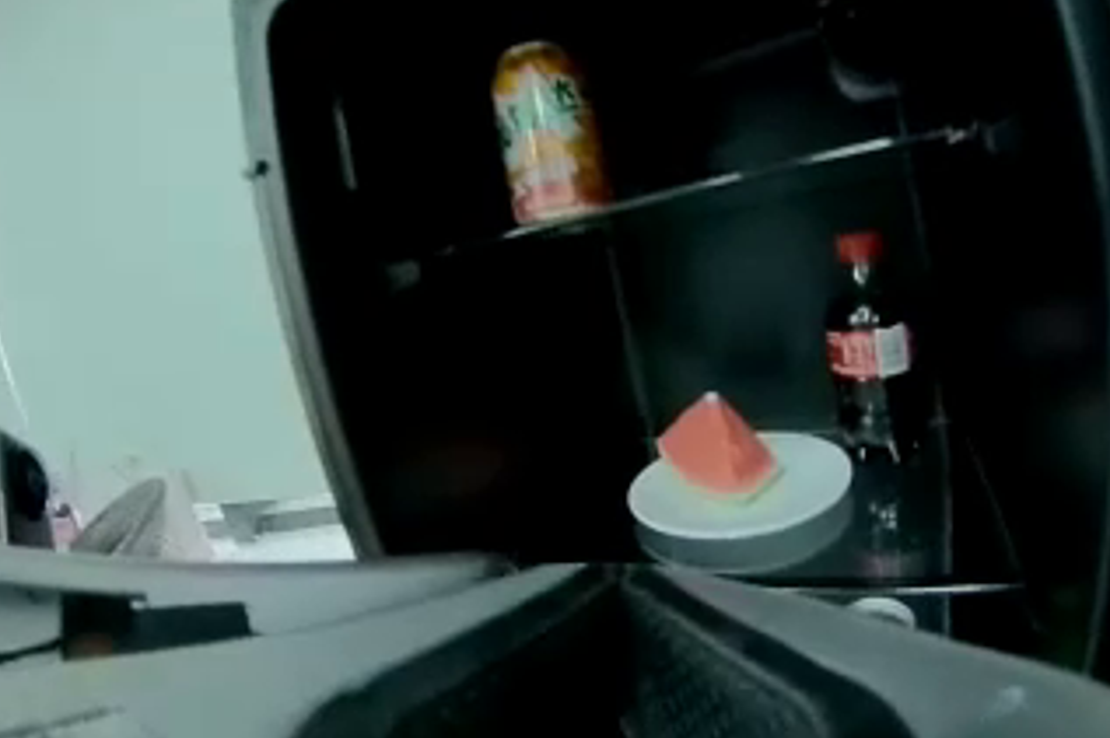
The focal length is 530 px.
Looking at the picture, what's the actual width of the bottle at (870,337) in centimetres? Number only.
5.6
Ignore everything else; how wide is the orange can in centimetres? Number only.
5.4
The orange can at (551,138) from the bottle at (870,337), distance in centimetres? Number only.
22.9
